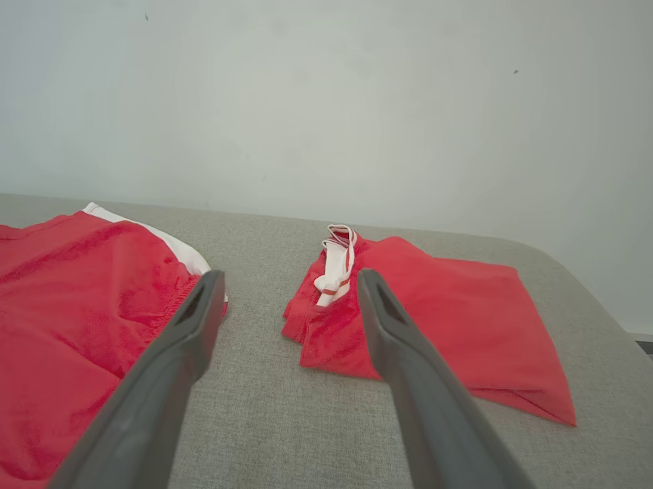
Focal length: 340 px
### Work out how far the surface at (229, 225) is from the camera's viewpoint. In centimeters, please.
41.9 cm

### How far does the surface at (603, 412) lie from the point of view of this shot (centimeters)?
24.8 cm

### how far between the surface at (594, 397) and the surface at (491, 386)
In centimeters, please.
8.9 cm

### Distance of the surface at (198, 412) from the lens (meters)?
0.209 m

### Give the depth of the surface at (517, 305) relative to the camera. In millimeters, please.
306 mm

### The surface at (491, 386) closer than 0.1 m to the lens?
no

